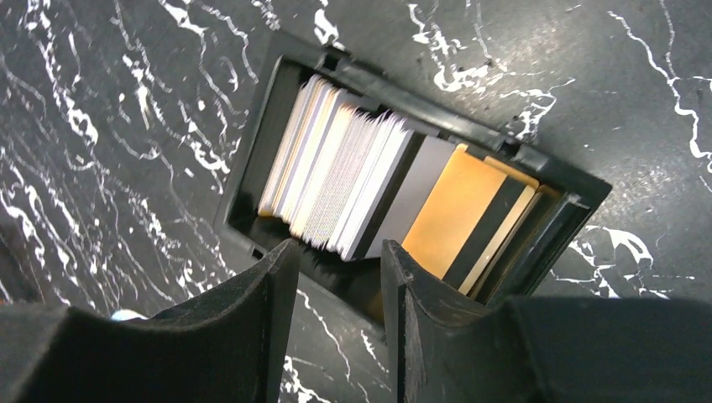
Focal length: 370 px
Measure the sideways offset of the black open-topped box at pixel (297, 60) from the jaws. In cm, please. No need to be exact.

2 cm to the left

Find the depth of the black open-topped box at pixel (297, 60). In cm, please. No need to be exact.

~18 cm

